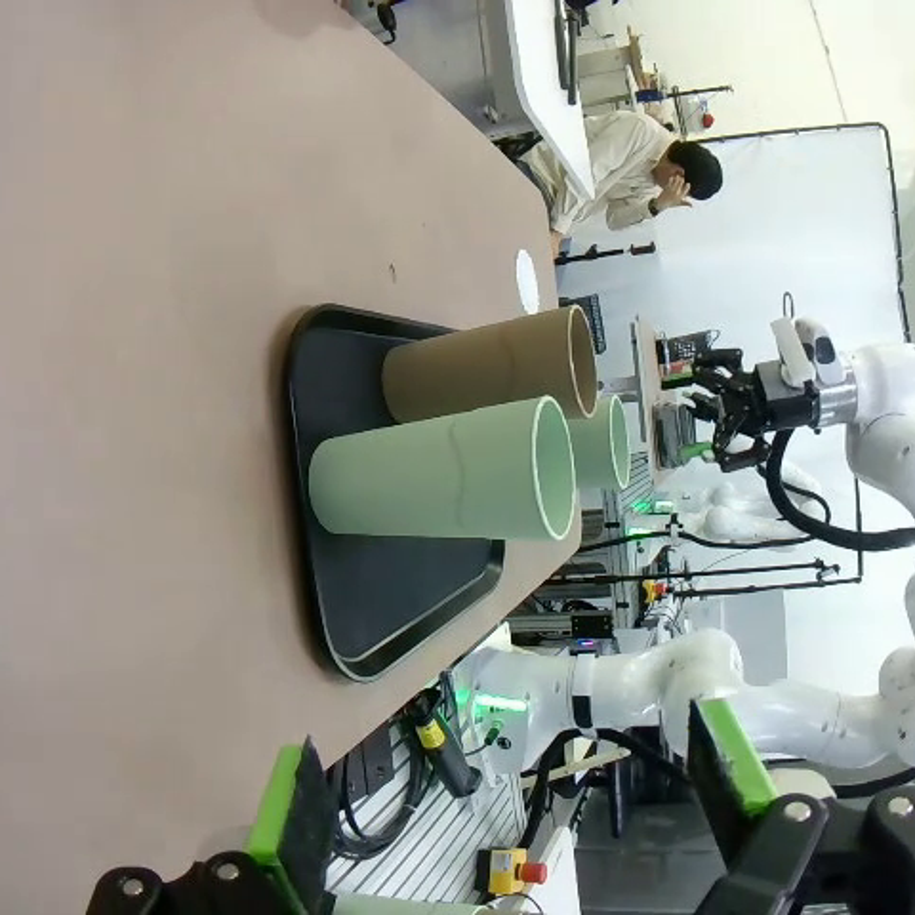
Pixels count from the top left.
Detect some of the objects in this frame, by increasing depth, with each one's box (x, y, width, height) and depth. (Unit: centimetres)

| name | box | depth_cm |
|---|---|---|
| light green cup | [309, 396, 267, 143] | 38.2 |
| brown cup | [381, 305, 218, 118] | 48.0 |
| black tray | [284, 305, 221, 376] | 49.3 |
| light green cup | [568, 395, 63, 95] | 59.5 |
| white round disc | [515, 250, 24, 65] | 95.1 |
| white table | [486, 0, 109, 198] | 113.2 |
| white table | [602, 316, 75, 172] | 233.1 |
| whiteboard | [560, 124, 355, 568] | 315.3 |

